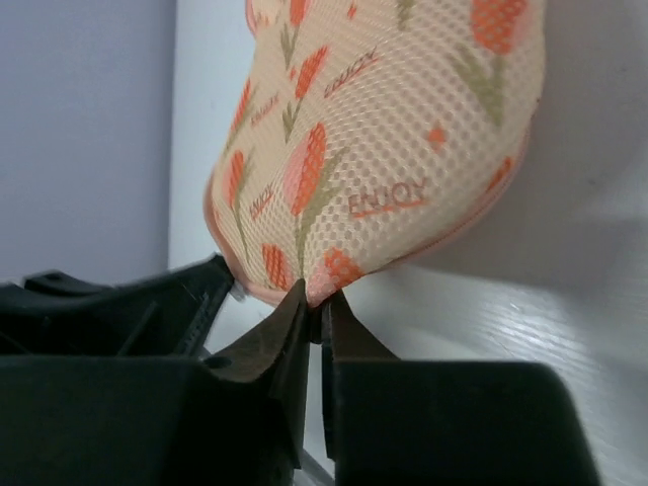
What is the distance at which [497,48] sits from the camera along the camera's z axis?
0.109m

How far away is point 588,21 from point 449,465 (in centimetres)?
16.7

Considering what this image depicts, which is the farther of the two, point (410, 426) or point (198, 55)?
point (198, 55)

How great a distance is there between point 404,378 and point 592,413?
142 mm

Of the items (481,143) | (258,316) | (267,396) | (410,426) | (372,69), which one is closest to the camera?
(410,426)

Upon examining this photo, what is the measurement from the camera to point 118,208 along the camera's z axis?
2.235 ft

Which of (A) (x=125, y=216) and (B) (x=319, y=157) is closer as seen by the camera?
(B) (x=319, y=157)

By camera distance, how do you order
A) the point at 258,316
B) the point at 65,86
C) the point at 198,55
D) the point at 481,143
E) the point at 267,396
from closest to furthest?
the point at 267,396 → the point at 481,143 → the point at 258,316 → the point at 198,55 → the point at 65,86

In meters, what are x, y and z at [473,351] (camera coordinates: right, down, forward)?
(0.063, 0.049, 0.177)

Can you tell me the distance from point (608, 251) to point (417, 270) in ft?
0.289

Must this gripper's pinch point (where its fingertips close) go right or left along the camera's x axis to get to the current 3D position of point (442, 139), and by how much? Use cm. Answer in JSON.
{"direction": "right", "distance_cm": 3.6}

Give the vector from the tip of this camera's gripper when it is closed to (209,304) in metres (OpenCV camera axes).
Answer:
(-0.051, 0.011, 0.034)

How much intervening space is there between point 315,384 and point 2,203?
0.593 m

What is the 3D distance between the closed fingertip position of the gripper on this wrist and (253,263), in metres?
0.035

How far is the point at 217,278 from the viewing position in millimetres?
182

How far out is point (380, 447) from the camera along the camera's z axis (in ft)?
0.098

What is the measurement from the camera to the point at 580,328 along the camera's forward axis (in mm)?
140

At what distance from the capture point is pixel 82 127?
0.642 m

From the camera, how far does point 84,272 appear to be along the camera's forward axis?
2.160ft

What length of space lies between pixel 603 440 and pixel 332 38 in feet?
0.578

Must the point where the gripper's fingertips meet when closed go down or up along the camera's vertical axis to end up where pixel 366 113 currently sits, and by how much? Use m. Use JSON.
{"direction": "up", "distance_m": 0.059}

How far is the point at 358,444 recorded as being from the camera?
0.103 feet

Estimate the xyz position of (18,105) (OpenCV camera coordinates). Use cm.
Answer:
(-47.4, -20.4, 59.5)

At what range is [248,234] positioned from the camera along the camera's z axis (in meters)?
0.173

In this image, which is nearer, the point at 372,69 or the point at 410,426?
the point at 410,426

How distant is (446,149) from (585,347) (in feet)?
0.296

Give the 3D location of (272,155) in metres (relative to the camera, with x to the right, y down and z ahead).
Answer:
(-0.025, -0.037, 0.171)
